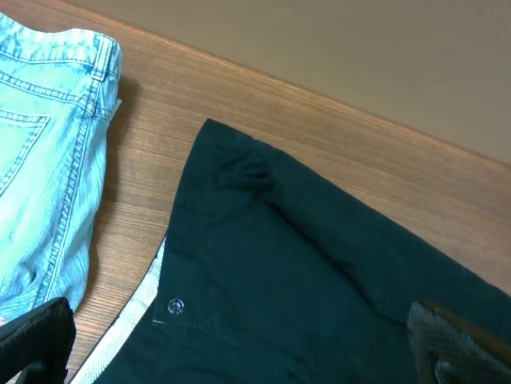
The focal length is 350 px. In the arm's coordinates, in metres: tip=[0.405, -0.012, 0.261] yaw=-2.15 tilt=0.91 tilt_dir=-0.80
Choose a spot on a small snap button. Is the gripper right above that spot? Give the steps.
Small snap button: pixel (175, 307)
Spot straight below the gripper: (165, 337)
Error right in the picture ≈ 0.007 m
Error up in the picture ≈ 0.029 m
Picture right, in the arm's axes = (cos(yaw), sin(yaw)) = (cos(-2.15), sin(-2.15)) = (-0.547, -0.837)
Picture up, in the arm's axes = (-sin(yaw), cos(yaw)) = (0.837, -0.547)
Move = error right × picture right + error up × picture up = 0.007 × (-0.547, -0.837) + 0.029 × (0.837, -0.547) = (0.020, -0.022) m
Goal = tip + move = (0.405, -0.012) + (0.020, -0.022) = (0.425, -0.034) m
Distance to move = √(0.020² + (-0.022)²) = 0.030 m
Lined up (within 0.02 m)? 0.030 ≥ 0.02, so no
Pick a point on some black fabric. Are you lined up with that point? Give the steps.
Black fabric: pixel (298, 275)
Spot straight below the gripper: (165, 337)
Error right in the picture ≈ 0.145 m
Error up in the picture ≈ 0.069 m
Picture right, in the arm's axes = (cos(yaw), sin(yaw)) = (cos(-2.15), sin(-2.15)) = (-0.547, -0.837)
Picture up, in the arm's axes = (-sin(yaw), cos(yaw)) = (0.837, -0.547)
Move = error right × picture right + error up × picture up = 0.145 × (-0.547, -0.837) + 0.069 × (0.837, -0.547) = (-0.022, -0.159) m
Goal = tip + move = (0.405, -0.012) + (-0.022, -0.159) = (0.383, -0.171) m
Distance to move = √((-0.022)² + (-0.159)²) = 0.161 m
Lined up (within 0.02 m)? 0.161 ≥ 0.02, so no
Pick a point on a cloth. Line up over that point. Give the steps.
Cloth: pixel (10, 85)
Spot straight below the gripper: (165, 337)
Error right in the picture ≈ -0.185 m
Error up in the picture ≈ 0.236 m
Picture right, in the arm's axes = (cos(yaw), sin(yaw)) = (cos(-2.15), sin(-2.15)) = (-0.547, -0.837)
Picture up, in the arm's axes = (-sin(yaw), cos(yaw)) = (0.837, -0.547)
Move = error right × picture right + error up × picture up = -0.185 × (-0.547, -0.837) + 0.236 × (0.837, -0.547) = (0.299, 0.026) m
Goal = tip + move = (0.405, -0.012) + (0.299, 0.026) = (0.704, 0.014) m
Distance to move = √(0.299² + 0.026²) = 0.300 m
Lined up already (within 0.02 m)? 0.300 ≥ 0.02, so no
